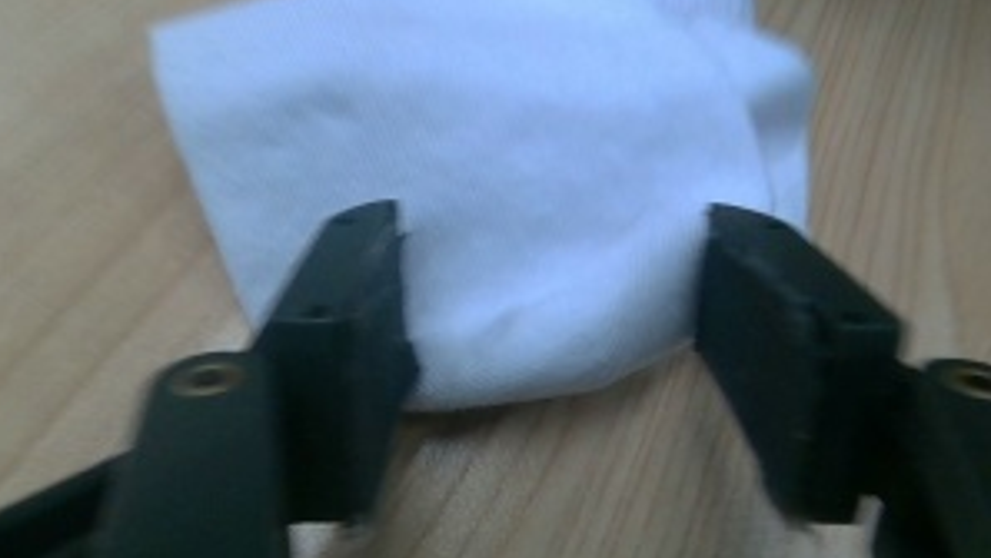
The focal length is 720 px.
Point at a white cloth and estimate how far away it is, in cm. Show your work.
Location: (467, 81)
Edge pixels: (226, 258), (803, 64)
Apparent size = sqrt((803 - 226)^2 + (258 - 64)^2) = 609 px
True size ≈ 9.6 cm
Distance = focal length * true size / apparent size = 720 * 9.6 / 609 = 11.3 cm
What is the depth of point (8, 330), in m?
0.11
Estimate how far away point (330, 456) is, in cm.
7.5
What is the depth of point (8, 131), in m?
0.13
